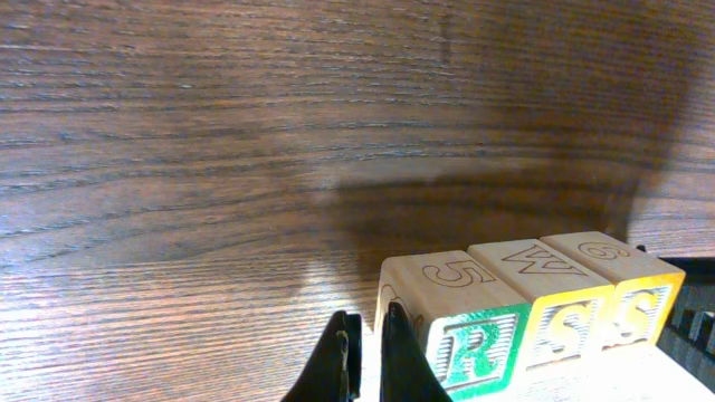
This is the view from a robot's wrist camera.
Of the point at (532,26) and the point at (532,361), the point at (532,26) is lower.
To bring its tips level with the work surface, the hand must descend 0.018 m.
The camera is 0.092 m above the work surface.
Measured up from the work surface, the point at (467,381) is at 0.032 m.
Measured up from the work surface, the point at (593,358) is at 0.031 m.
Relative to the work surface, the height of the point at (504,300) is 0.029 m.
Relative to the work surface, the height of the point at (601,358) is 0.031 m.
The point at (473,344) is 0.032 m above the work surface.
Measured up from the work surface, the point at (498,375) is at 0.032 m.
